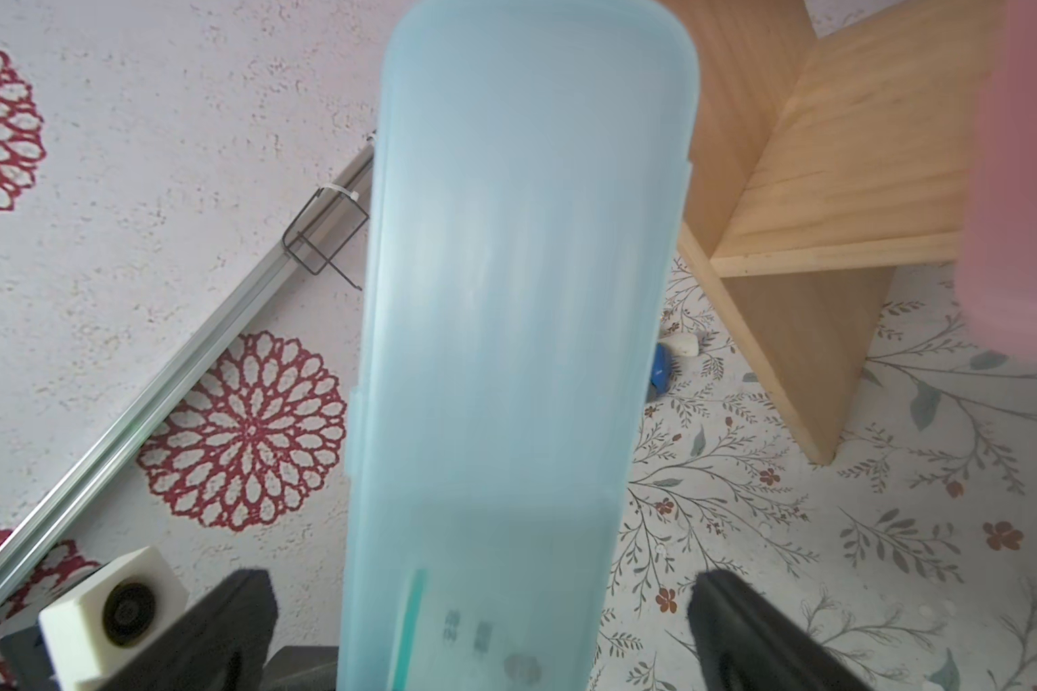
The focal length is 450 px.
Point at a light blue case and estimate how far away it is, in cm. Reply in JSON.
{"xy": [539, 97], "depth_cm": 10.4}
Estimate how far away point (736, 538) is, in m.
0.365
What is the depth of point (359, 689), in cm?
14.9
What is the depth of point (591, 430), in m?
0.119
